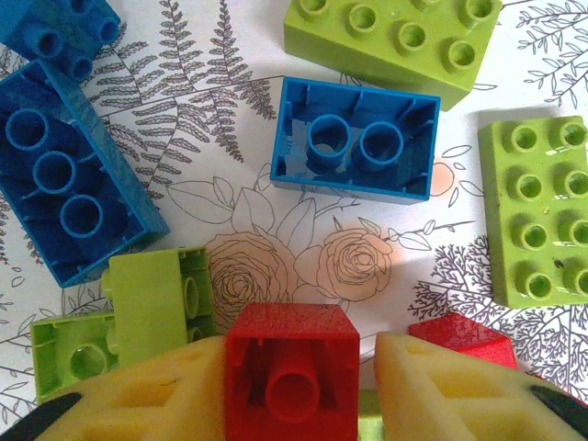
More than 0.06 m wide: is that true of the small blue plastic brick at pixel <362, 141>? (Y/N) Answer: N
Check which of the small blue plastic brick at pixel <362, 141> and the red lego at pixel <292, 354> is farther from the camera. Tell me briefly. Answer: the small blue plastic brick
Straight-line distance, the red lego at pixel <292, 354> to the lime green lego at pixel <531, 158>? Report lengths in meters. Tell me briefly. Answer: It comes to 0.102 m.
